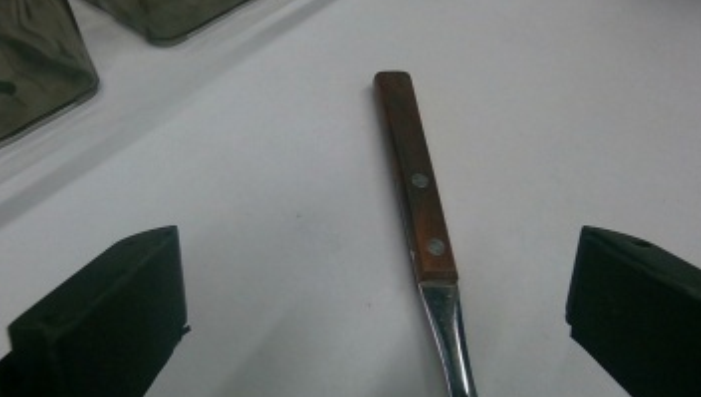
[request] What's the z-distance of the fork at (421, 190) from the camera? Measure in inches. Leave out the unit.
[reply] 6.0
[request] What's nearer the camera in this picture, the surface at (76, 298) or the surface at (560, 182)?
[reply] surface at (76, 298)
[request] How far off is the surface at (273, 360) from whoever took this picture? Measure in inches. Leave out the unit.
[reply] 4.8
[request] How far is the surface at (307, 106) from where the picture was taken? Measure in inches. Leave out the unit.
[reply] 7.3
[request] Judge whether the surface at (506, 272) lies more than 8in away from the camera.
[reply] No
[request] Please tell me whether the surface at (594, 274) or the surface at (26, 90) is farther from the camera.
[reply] surface at (26, 90)
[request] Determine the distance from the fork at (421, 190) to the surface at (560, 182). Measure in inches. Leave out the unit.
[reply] 2.6
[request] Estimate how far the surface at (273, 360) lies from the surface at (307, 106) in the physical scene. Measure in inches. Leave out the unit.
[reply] 4.2
